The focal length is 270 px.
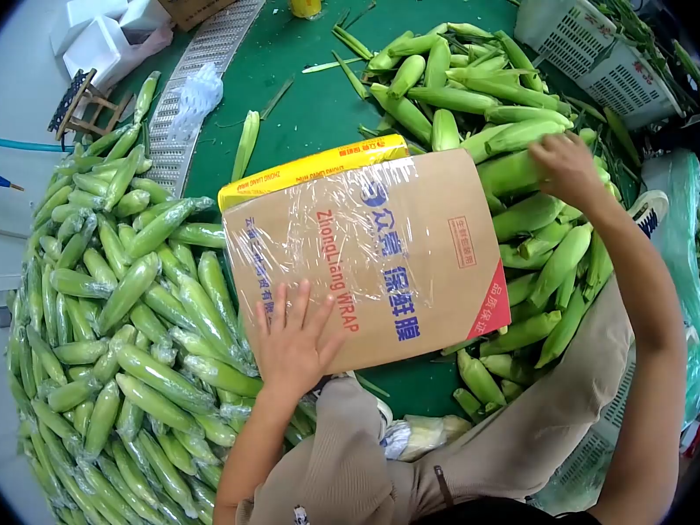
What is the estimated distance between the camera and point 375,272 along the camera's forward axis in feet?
1.293

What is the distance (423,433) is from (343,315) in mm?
352

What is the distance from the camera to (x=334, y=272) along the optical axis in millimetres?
399

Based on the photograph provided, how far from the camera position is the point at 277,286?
0.402 metres

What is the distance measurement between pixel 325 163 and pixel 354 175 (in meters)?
0.145

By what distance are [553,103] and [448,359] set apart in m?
0.716

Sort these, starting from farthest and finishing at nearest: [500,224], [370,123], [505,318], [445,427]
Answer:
[370,123]
[445,427]
[500,224]
[505,318]

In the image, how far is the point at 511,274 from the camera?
0.515m

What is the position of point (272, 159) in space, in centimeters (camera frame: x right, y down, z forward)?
(-18.9, -25.6, 61.0)

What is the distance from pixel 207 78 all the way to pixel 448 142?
0.675 metres

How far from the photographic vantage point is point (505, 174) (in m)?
0.377

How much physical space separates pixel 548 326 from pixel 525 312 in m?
0.068

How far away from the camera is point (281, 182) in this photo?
51.5 centimetres

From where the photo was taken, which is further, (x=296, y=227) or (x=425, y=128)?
(x=425, y=128)

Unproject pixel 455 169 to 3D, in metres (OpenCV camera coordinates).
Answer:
(0.169, -0.148, 0.386)

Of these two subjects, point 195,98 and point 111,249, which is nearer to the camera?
point 111,249

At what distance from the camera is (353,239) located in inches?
15.62

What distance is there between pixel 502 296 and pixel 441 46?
641 mm

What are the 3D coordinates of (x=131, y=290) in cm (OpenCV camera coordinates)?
(-46.5, 6.0, 43.2)

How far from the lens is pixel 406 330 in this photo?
1.281 ft

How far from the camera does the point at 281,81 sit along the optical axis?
0.608 metres

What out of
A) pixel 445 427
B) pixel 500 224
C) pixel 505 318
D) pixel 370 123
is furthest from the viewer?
pixel 370 123

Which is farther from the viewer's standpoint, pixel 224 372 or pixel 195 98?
pixel 195 98
